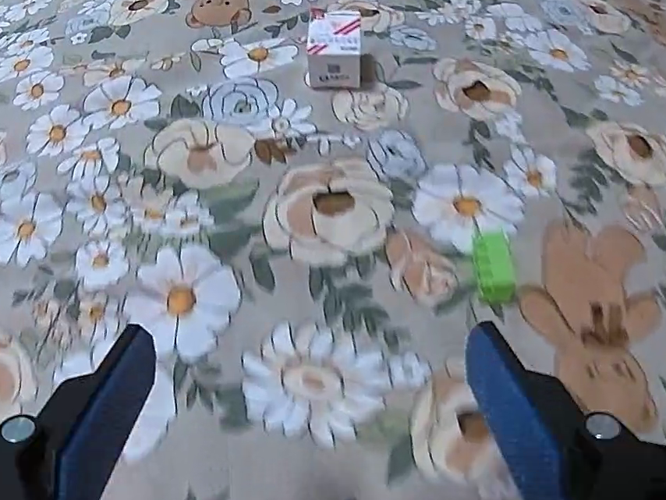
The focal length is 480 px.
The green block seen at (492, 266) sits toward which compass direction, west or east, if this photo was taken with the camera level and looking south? west
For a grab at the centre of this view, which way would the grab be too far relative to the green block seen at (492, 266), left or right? left
